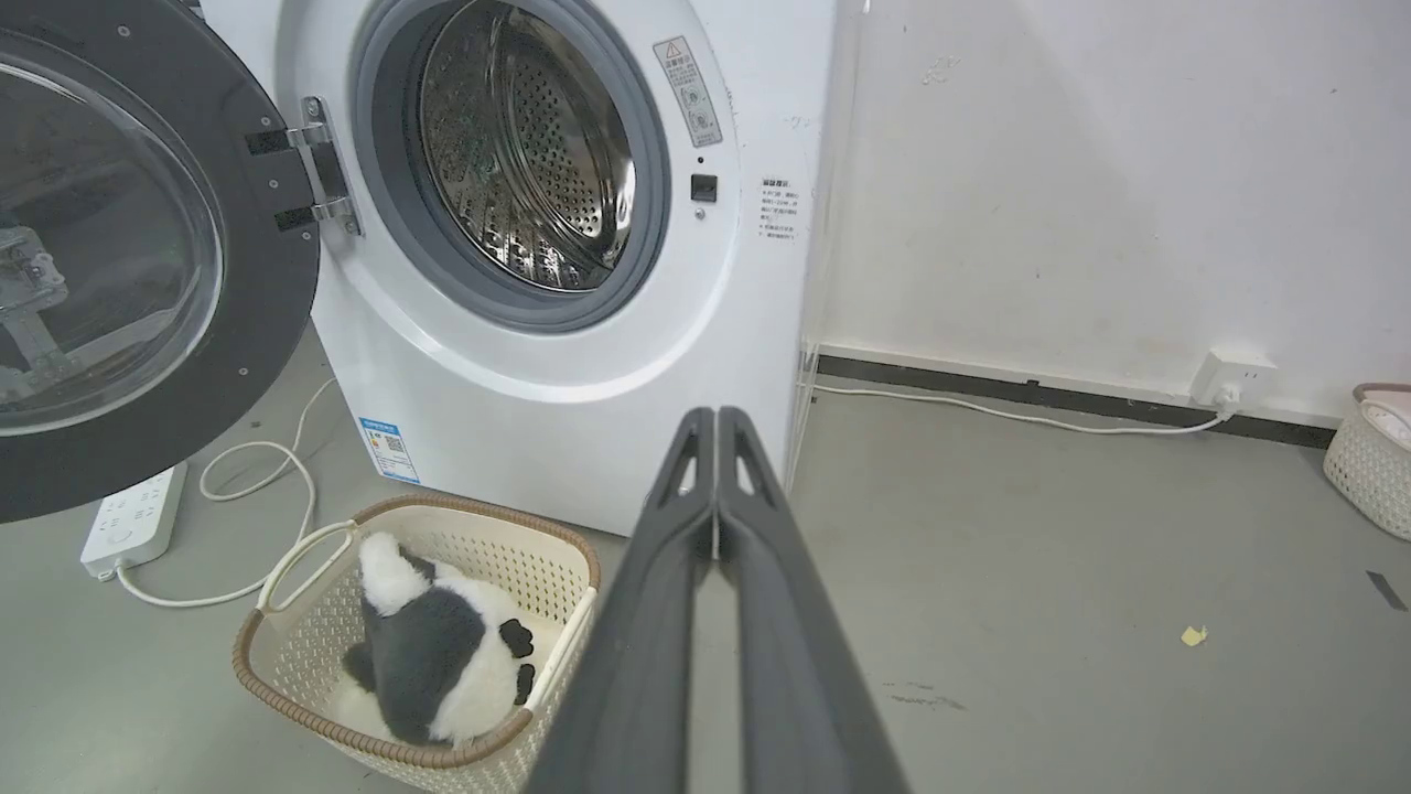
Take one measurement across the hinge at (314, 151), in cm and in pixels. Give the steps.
Physical span: about 11.8 cm
Edges: (300, 103), (335, 221)
Apparent span = sqrt((335 - 300)^2 + (221 - 103)^2) = 123 px
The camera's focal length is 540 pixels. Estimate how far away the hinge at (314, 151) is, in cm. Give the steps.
Depth = focal length * physical span / apparent span = 540 * 11.8 / 123 = 51.8 cm
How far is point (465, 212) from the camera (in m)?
0.656
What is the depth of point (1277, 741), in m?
0.521
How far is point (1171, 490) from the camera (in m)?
0.835
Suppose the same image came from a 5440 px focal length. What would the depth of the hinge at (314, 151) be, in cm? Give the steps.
Depth = focal length * physical span / apparent span = 5440 * 11.8 / 123 = 521.9 cm
